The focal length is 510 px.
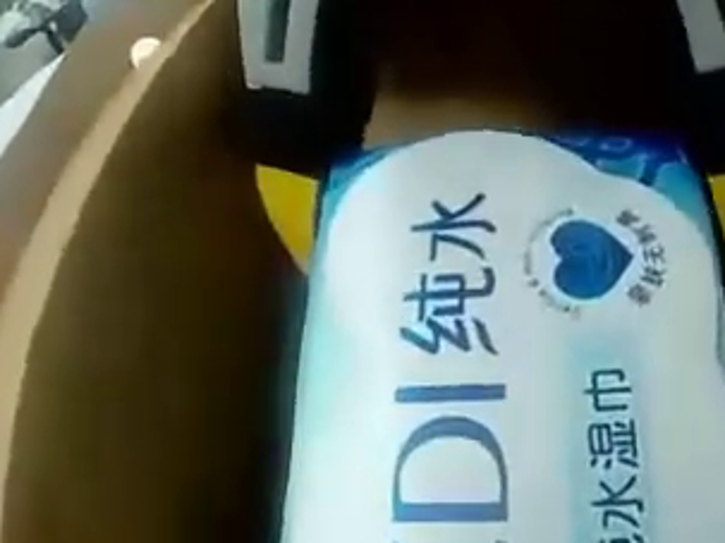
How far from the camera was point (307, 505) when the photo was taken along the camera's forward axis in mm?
78

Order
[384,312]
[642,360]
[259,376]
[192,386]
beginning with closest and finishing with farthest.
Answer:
[642,360]
[384,312]
[192,386]
[259,376]

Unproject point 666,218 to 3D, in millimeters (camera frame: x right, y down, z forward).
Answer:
(55, -12, 82)

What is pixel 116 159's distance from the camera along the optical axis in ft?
0.348

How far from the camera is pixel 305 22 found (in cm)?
11.6

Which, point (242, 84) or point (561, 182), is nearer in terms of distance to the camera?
point (561, 182)

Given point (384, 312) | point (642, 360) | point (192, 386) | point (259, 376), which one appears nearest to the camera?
point (642, 360)

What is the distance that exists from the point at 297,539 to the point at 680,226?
89mm

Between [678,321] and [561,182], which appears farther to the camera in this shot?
[561,182]

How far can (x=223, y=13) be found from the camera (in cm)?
14.3

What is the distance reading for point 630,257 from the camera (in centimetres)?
8.0

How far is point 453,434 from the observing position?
7.2cm

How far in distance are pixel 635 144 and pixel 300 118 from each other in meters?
0.083

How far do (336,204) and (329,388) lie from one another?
0.149 ft

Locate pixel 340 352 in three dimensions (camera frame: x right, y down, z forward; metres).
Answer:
(-0.004, 0.014, 0.090)

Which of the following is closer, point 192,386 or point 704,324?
point 704,324

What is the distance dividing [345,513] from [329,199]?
0.073 meters

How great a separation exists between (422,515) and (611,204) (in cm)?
6.6

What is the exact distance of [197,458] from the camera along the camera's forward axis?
113mm

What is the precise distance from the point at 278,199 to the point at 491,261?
0.264 feet

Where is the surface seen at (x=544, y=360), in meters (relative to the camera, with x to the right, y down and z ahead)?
(0.028, 0.014, 0.074)

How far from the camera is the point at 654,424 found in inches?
2.49

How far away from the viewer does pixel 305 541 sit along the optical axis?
75mm
